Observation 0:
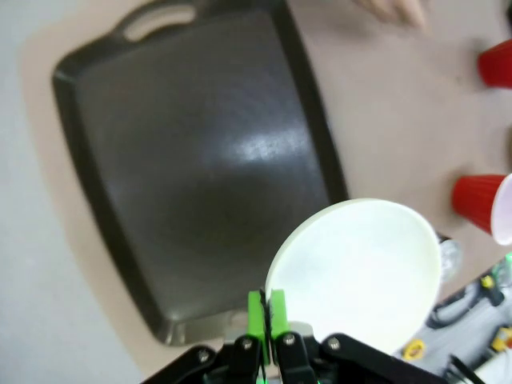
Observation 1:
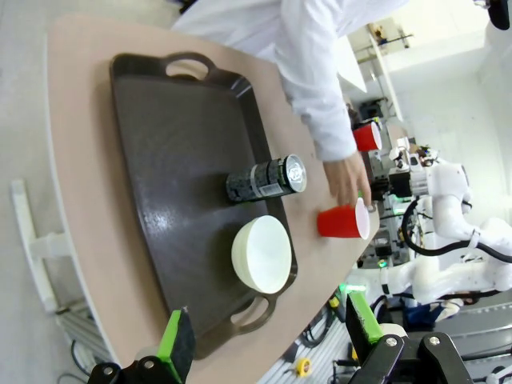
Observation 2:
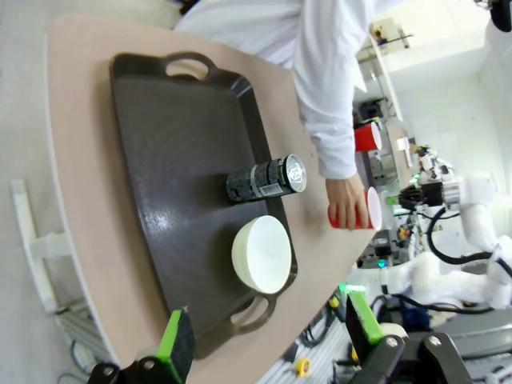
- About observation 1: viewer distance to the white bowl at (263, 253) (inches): 15.9
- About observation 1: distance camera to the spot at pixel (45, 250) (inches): 29.0
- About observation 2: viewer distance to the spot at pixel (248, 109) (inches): 20.0
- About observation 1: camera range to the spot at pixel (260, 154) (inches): 20.2
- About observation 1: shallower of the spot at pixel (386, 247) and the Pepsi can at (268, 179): Pepsi can at (268, 179)
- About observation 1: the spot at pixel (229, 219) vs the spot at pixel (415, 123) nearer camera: spot at pixel (229, 219)
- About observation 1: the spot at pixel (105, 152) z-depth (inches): 11.5
